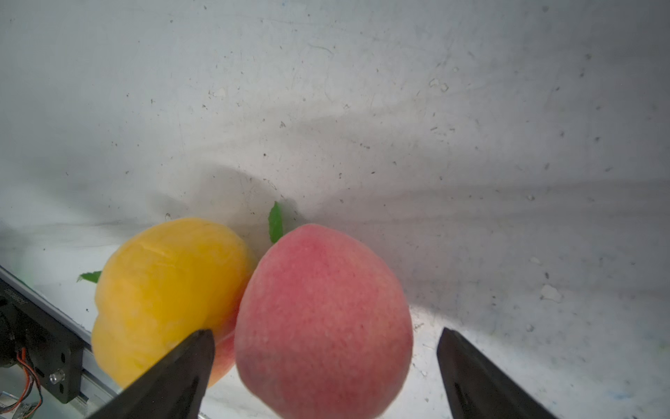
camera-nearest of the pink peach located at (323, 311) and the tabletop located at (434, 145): the pink peach
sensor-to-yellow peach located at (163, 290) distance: 0.09 m
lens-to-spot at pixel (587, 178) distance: 0.10 m
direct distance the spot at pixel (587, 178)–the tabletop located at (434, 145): 0.06 m
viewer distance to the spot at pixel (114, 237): 0.20 m
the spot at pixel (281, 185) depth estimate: 0.14 m
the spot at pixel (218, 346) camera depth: 0.10 m
